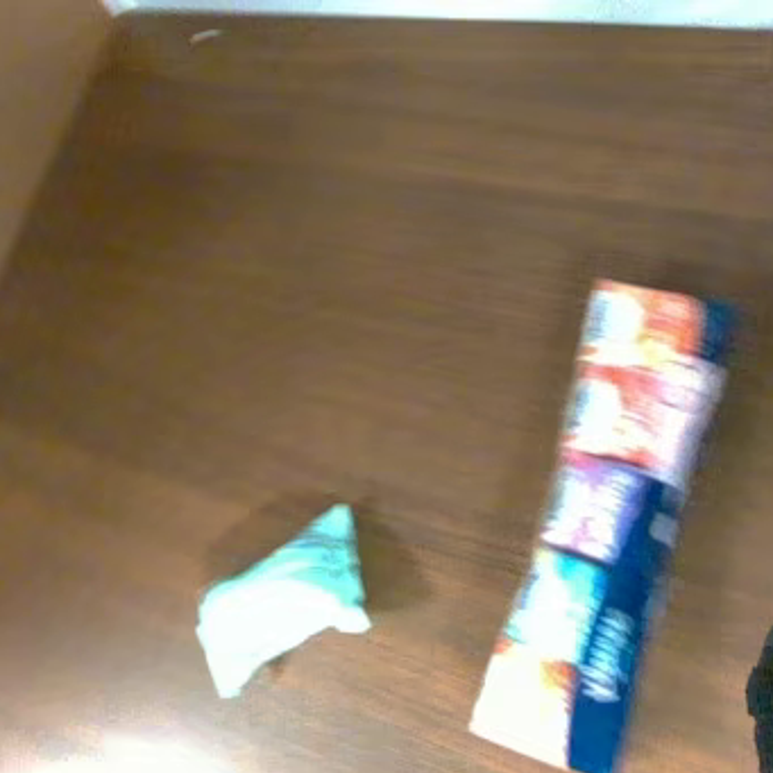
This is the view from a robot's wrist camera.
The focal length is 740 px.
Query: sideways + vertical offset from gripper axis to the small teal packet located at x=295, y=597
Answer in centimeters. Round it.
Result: 6 to the left, 23 down
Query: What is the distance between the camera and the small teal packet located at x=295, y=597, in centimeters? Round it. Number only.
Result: 45
